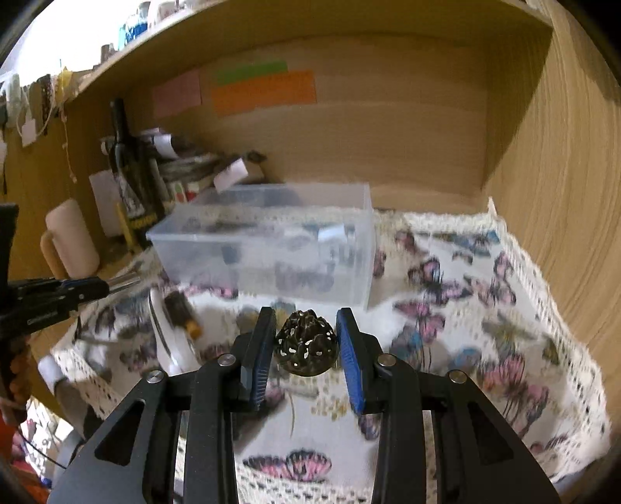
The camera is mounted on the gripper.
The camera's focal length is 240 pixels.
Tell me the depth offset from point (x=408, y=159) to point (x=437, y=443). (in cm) -32.6 centimeters
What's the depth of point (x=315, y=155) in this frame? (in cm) 41.2 centimeters
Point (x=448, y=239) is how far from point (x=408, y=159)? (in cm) 16.1 centimeters
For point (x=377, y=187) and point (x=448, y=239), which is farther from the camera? point (x=377, y=187)
